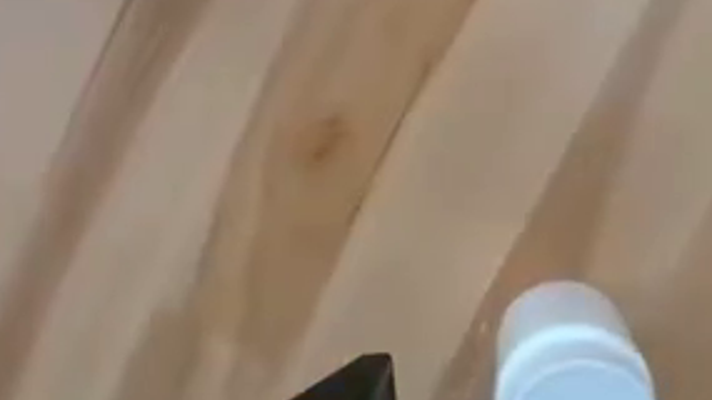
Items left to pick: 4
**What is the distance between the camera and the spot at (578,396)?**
That's 189 millimetres.

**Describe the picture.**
A blurry view of a wood-grain surface with a rounded object at the bottom right and a dark gripper tip at the bottom edge.

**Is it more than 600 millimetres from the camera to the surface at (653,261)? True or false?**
false

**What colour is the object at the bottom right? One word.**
White

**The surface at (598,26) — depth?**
That's 257 millimetres.

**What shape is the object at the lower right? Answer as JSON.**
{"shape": "cylindrical"}

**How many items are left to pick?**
4 items

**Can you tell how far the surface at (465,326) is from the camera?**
Estimated at 280 millimetres.

